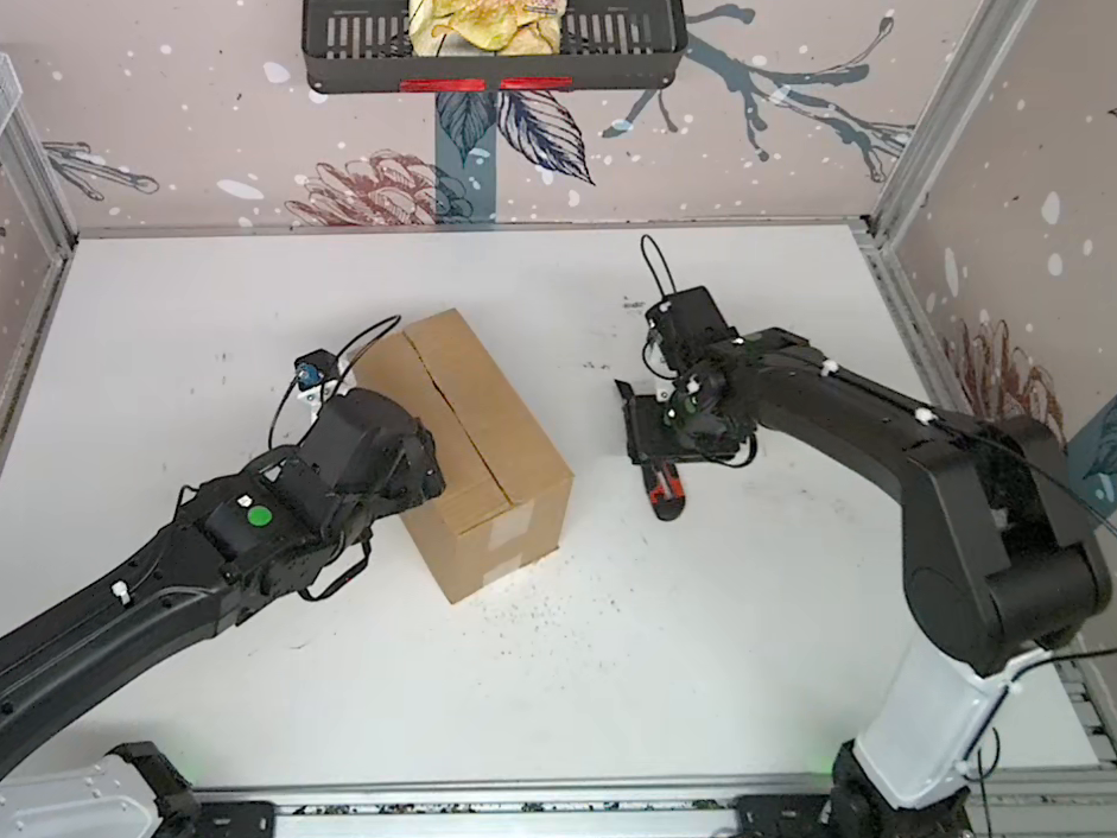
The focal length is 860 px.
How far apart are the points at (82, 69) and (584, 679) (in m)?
0.917
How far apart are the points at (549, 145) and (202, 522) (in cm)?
79.8
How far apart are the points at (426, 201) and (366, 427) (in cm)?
72.0
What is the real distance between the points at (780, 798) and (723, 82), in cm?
80.5
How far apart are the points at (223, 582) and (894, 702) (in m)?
0.476
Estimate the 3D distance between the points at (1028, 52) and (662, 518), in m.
0.689
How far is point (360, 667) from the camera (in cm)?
85.5
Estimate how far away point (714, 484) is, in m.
0.970
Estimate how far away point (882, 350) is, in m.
1.117
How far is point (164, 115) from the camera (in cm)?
111.7
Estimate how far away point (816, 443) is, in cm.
63.0
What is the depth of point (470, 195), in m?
1.245
